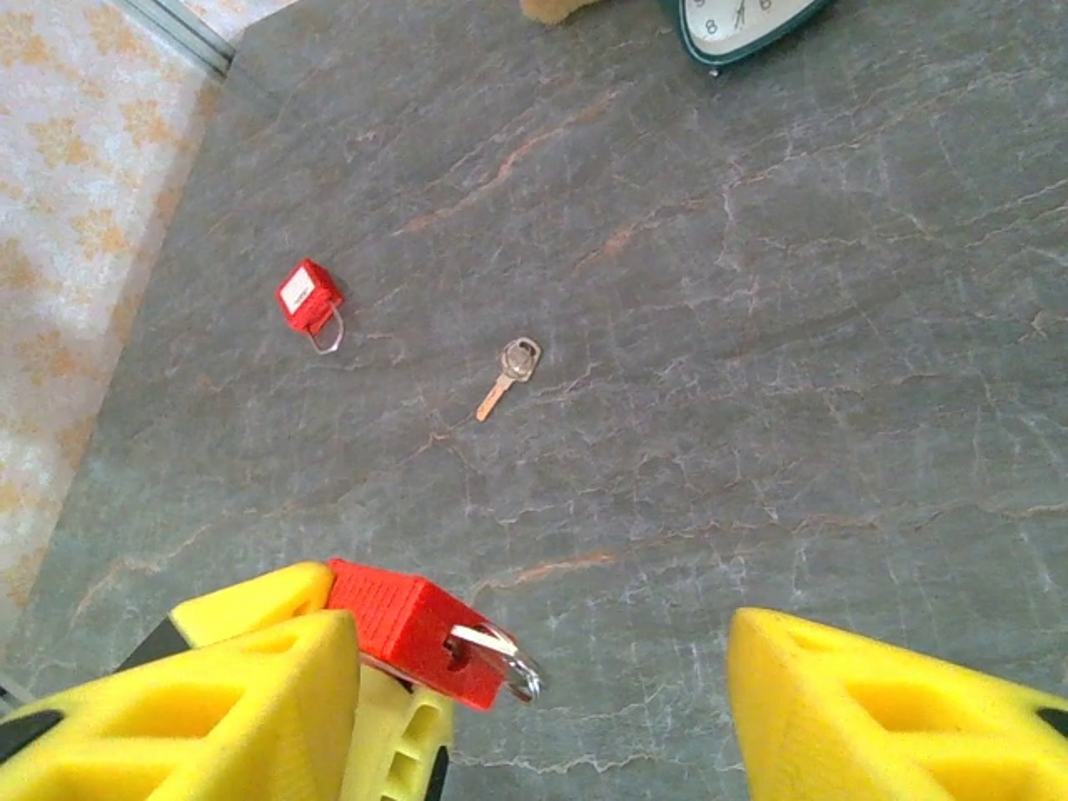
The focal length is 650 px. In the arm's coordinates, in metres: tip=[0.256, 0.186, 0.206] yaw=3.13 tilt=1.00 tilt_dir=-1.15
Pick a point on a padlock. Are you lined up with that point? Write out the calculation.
Padlock: at (409, 621)
Spot straight below the gripper: (822, 663)
Error right in the picture ≈ -0.057 m
Error up in the picture ≈ 0.007 m
Picture right, in the arm's axes = (cos(yaw), sin(yaw)) = (cos(3.13), sin(3.13)) = (-1.000, 0.012)
Picture up, in the arm's axes = (-sin(yaw), cos(yaw)) = (-0.012, -1.000)
Move = error right × picture right + error up × picture up = -0.057 × (-1.000, 0.012) + 0.007 × (-0.012, -1.000) = (0.057, -0.008) m
New position = tip + move = (0.256, 0.186) + (0.057, -0.008) = (0.313, 0.178) m
Length of the move = √(0.057² + (-0.008)²) = 0.058 m
Lined up (within 0.02 m)? 0.058 ≥ 0.02, so no
